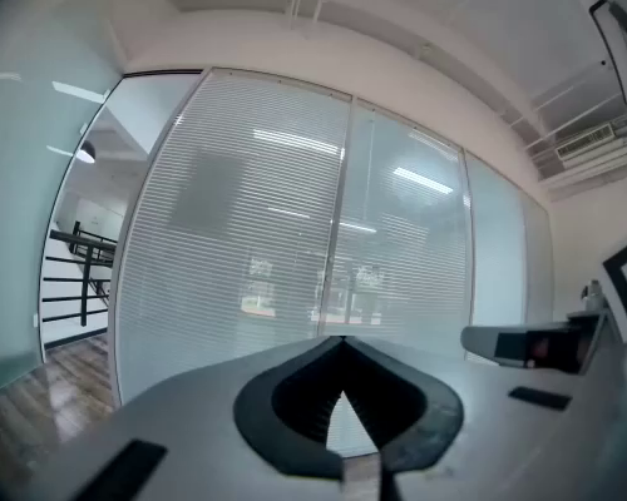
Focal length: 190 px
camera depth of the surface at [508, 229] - 137 centimetres
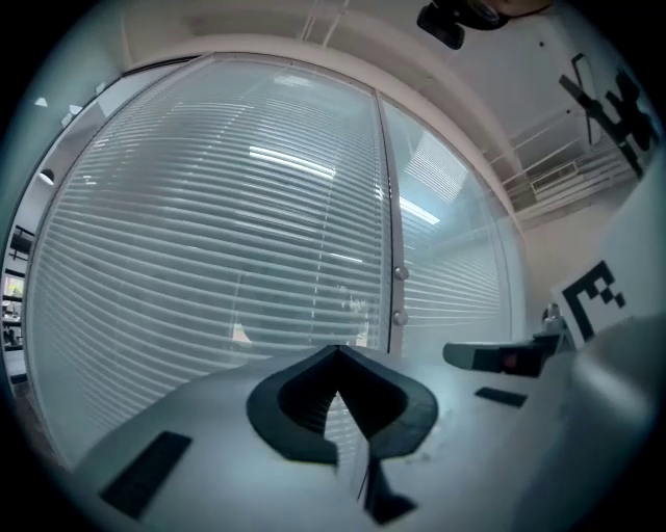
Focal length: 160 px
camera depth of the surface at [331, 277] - 32 centimetres
